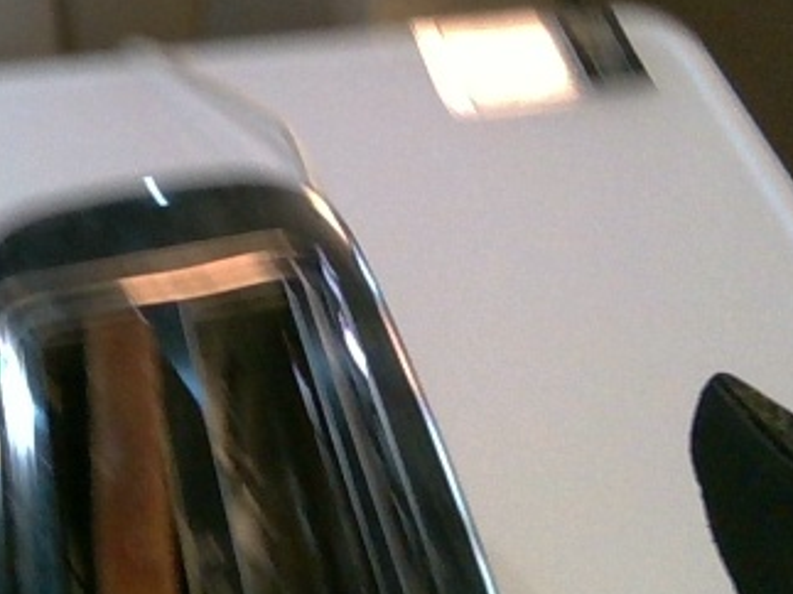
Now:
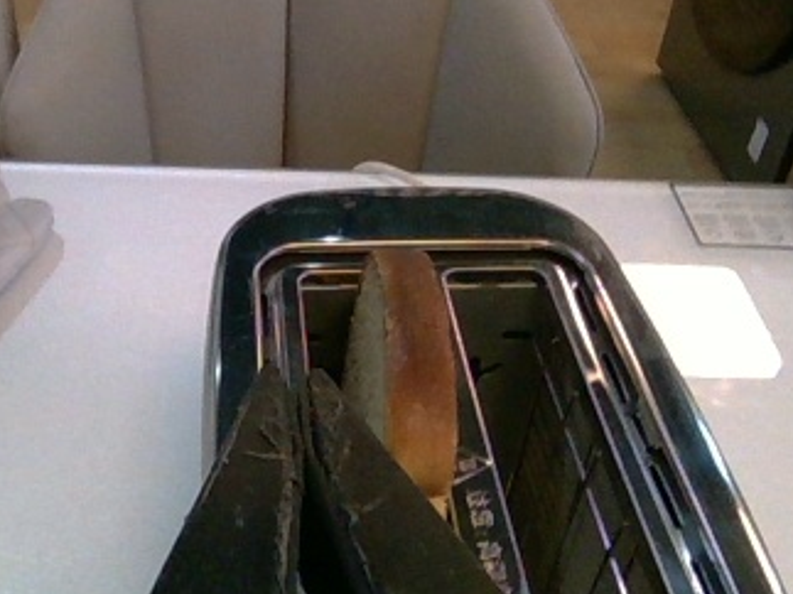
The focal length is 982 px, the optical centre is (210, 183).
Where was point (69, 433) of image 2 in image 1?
out of view
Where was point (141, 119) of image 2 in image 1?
out of view
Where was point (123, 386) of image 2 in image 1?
out of view
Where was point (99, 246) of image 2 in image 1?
out of view
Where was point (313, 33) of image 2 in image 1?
out of view
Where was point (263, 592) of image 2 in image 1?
on the gripper
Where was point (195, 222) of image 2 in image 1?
out of view
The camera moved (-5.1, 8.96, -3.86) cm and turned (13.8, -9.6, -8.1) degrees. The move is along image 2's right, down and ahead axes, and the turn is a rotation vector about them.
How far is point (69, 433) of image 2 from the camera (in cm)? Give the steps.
Match in image 1: out of view, so can't triangulate
Depth ≈ 54.3 cm
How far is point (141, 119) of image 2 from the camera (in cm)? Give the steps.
Match in image 1: out of view, so can't triangulate
Depth ≈ 87.4 cm
